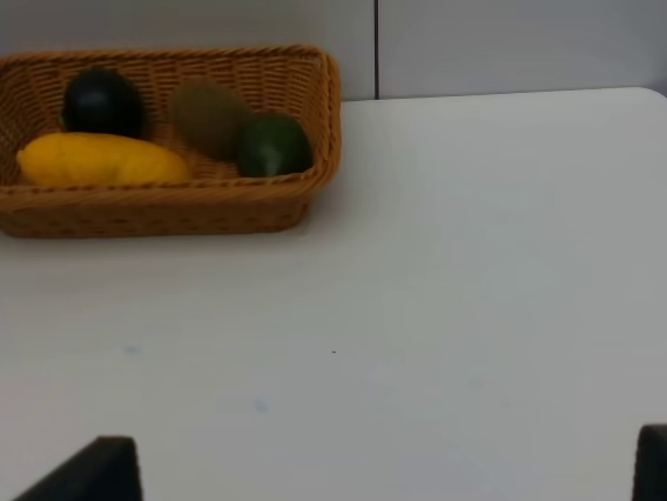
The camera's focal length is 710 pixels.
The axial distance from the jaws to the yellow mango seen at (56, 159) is 39 cm.
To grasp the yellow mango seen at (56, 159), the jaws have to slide left.
